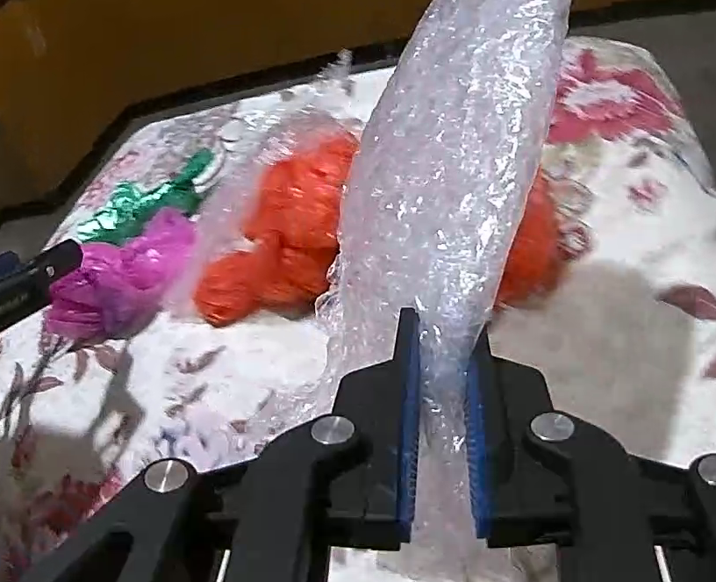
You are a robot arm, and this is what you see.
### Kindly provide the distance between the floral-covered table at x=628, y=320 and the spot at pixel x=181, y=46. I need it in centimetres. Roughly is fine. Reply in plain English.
approx 194 cm

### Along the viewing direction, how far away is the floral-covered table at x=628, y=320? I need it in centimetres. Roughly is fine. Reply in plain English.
It's roughly 22 cm from the lens.

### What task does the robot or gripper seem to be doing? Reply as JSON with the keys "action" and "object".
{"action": "gripping and holding up", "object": "clear bubble wrap"}

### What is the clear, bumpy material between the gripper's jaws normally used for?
It looks like bubble wrap, which is normally used to cushion and protect fragile items during packing or shipping.

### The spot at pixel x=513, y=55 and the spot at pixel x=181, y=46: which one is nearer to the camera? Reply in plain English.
It's the spot at pixel x=513, y=55.

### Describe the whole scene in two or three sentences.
A black gripper with blue inner pads is holding a piece of clear bubble wrap over a surface covered in a white floral cloth. Behind it lie crumpled orange, magenta and shiny green materials that look like plastic or foil. Part of another dark tool or gripper shows at the left edge, and a brown surface is in the background.

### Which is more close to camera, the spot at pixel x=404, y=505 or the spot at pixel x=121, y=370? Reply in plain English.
It's the spot at pixel x=404, y=505.

